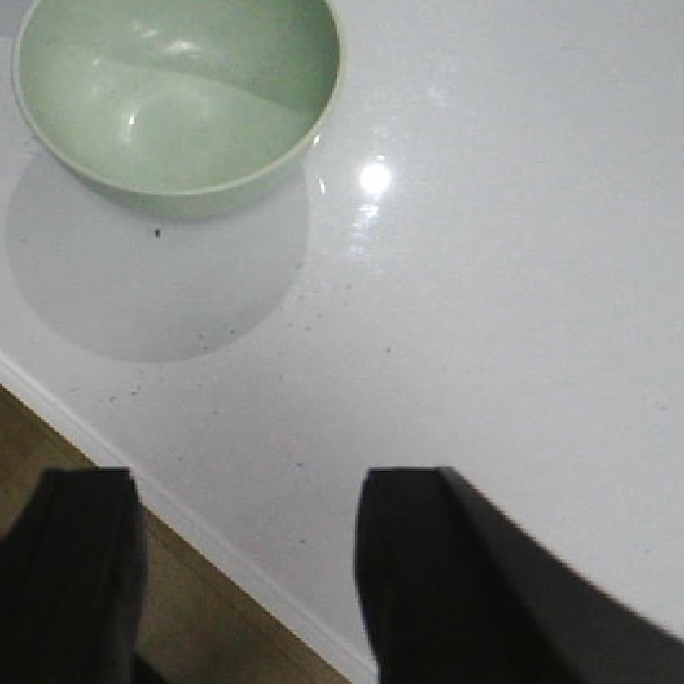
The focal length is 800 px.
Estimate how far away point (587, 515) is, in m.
0.309
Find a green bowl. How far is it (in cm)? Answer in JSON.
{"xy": [176, 64], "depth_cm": 38.4}
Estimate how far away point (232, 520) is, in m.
0.311
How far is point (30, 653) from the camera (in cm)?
7.6
